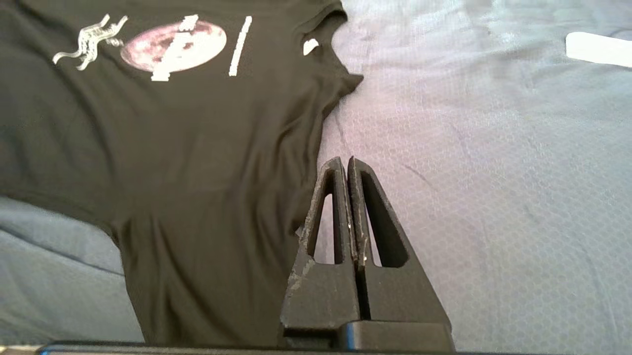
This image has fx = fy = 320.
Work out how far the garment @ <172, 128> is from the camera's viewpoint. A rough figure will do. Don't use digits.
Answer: three hundred ten millimetres
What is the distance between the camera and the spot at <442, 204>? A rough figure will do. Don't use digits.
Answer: two hundred seventy-six millimetres
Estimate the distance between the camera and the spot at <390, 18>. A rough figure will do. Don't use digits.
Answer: four hundred thirty-two millimetres
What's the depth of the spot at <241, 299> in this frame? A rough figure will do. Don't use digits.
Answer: two hundred thirty-three millimetres
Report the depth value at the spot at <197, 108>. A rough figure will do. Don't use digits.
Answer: three hundred twenty-four millimetres
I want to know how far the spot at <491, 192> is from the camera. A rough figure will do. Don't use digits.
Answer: two hundred seventy-eight millimetres
